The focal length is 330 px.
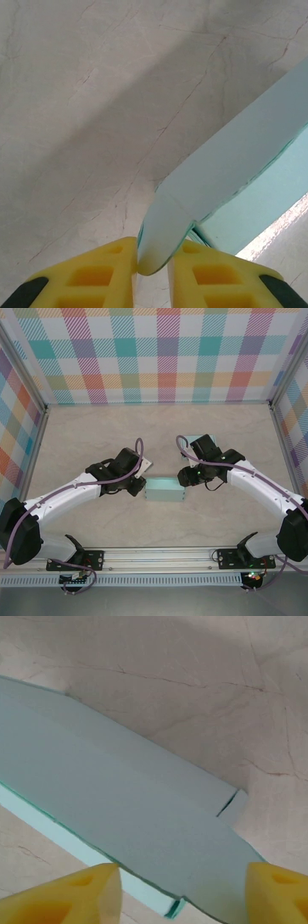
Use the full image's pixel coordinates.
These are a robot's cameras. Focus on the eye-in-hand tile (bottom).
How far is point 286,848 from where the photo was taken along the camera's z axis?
0.207 metres

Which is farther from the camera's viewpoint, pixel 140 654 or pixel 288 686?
pixel 140 654

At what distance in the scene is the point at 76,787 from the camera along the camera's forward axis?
12.9 cm

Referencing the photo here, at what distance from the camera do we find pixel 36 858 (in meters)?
0.275

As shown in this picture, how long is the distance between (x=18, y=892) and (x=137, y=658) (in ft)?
0.691

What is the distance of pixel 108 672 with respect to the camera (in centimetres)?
23.9

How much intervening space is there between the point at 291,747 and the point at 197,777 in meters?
0.061

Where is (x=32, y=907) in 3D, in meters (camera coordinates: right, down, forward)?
(-0.026, 0.029, 0.074)

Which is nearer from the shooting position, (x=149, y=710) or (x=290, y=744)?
(x=290, y=744)

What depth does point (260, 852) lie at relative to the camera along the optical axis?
213mm

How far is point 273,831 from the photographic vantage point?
20.9cm

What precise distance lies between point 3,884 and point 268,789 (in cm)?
22.9

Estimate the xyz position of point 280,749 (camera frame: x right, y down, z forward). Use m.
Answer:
(0.079, -0.013, 0.203)

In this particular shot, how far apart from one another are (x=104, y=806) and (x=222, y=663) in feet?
0.438

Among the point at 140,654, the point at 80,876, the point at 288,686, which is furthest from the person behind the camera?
the point at 140,654

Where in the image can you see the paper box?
(79, 770)

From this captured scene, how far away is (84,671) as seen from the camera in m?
0.246

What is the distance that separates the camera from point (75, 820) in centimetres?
11.1
